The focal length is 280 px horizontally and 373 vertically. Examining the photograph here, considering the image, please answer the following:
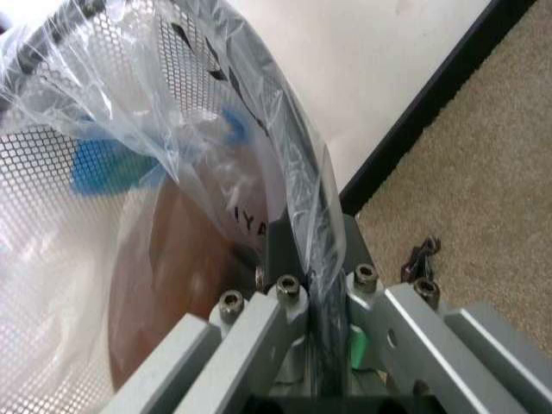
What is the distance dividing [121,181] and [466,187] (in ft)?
1.35

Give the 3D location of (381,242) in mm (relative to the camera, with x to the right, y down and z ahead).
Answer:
(173, 41, 445)

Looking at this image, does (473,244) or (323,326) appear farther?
(473,244)

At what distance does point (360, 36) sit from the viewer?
1.234 feet

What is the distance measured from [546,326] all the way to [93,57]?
40.8cm

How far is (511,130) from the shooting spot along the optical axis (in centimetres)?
35.8

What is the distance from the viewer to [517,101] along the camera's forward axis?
364mm

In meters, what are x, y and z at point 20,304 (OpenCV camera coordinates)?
(-0.154, 0.044, 0.169)

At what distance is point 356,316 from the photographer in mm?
88

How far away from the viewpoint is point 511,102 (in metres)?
0.37

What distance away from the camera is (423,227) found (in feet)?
1.32

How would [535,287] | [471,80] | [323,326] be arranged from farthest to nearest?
[471,80] > [535,287] > [323,326]

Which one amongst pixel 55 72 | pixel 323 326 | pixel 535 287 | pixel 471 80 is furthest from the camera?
pixel 471 80

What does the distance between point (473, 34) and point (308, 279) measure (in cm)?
46.6

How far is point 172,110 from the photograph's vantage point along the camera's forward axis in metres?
0.16

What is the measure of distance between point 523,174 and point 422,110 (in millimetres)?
151

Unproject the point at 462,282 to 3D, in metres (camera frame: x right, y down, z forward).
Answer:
(0.233, 0.068, 0.340)

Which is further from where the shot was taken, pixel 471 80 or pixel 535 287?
pixel 471 80

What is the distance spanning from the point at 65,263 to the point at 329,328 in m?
0.18

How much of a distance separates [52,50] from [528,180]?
449 mm

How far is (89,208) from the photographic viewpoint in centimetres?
18.1

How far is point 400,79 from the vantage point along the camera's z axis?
1.358ft
